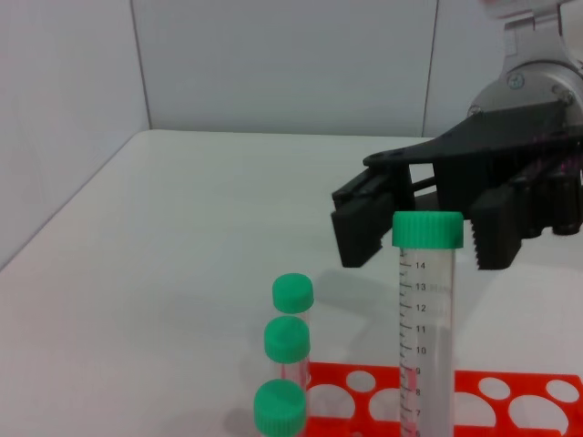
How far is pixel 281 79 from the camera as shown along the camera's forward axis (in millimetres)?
724

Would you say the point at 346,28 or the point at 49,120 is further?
the point at 346,28

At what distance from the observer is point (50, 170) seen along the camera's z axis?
1.808ft

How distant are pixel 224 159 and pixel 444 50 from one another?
0.303 m

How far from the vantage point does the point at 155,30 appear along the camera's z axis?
2.302 feet

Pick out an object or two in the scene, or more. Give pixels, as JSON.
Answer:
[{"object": "test tube", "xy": [424, 337]}]

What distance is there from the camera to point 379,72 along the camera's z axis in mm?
709

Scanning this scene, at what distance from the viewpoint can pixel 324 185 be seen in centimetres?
62.4

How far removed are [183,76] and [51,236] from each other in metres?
0.298

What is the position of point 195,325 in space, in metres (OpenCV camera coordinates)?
(-0.069, 0.081, 0.428)

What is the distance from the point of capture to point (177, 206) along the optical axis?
58.2 cm

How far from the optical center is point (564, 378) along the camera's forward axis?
0.309 meters

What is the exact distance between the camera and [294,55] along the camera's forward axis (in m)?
0.705

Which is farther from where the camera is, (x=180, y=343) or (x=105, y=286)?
(x=105, y=286)

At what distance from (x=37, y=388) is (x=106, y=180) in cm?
30.3

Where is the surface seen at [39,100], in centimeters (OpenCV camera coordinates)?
(-22.9, -11.2, 52.1)

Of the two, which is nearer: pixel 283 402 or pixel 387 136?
pixel 283 402

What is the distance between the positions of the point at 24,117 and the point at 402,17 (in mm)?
439
